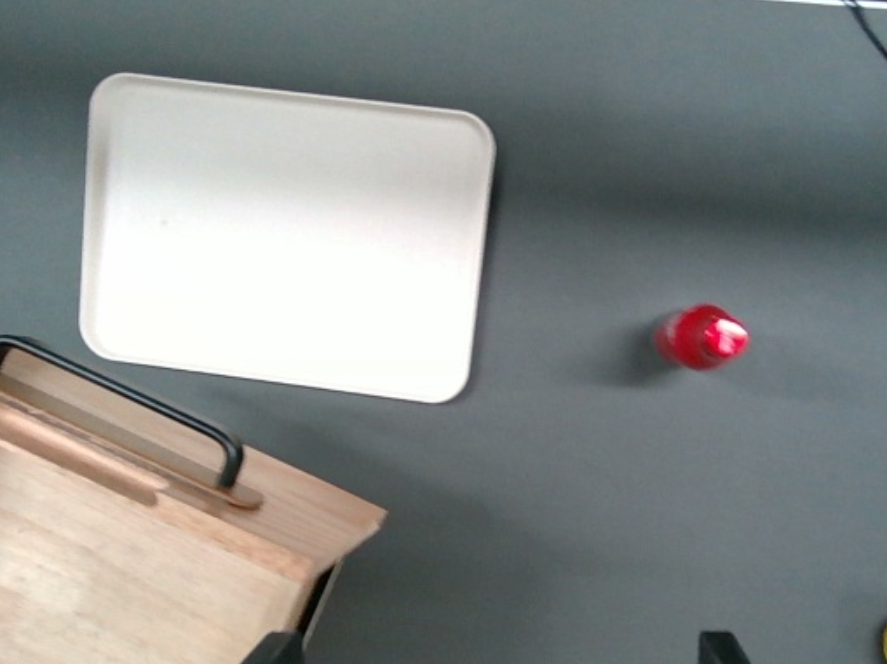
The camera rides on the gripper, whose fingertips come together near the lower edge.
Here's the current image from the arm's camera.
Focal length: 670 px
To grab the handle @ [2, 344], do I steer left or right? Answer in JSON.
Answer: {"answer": "left"}
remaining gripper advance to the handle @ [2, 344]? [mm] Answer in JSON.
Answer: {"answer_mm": 248}
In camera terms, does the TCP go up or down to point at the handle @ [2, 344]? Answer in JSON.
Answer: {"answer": "up"}
